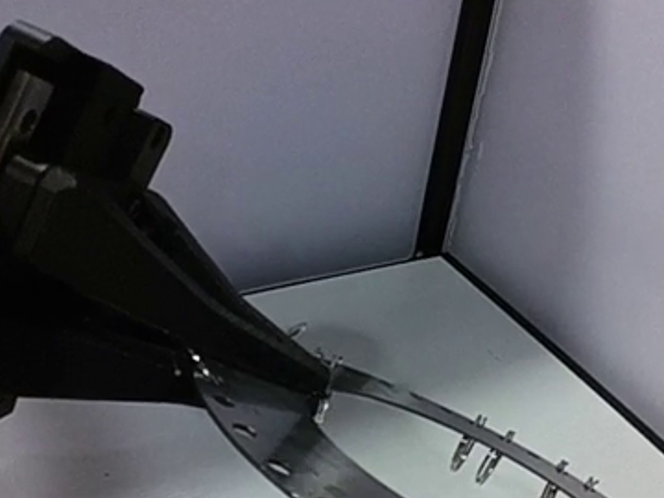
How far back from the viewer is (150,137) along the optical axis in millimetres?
167

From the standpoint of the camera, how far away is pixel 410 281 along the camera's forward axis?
80.2 centimetres

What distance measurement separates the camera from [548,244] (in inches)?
29.06

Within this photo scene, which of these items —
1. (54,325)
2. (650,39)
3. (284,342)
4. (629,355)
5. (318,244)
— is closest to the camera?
(54,325)

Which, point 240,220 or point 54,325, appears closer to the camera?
point 54,325

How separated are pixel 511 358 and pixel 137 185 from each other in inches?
23.23

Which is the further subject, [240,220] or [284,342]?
[240,220]

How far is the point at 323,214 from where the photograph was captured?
0.84 m

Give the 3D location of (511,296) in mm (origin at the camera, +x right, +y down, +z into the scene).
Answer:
(237, 61, 808)

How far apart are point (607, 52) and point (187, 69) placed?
0.45 metres

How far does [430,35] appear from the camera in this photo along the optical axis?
0.80m

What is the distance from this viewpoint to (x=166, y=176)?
70.2 centimetres

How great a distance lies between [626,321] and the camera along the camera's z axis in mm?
638

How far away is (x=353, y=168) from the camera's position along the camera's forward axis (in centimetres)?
83.4

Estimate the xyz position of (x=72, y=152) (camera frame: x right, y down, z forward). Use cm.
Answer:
(-6.3, -2.4, 14.5)

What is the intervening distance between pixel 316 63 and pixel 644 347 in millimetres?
497

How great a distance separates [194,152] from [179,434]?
0.32m

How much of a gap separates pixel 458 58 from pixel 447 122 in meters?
0.09

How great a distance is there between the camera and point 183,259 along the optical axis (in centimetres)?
17.0

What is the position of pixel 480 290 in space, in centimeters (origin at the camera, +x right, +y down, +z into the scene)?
(19.9, 5.5, 83.1)

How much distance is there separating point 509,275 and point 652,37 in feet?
1.20

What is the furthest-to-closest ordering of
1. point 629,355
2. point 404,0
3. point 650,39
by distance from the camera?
point 404,0, point 629,355, point 650,39
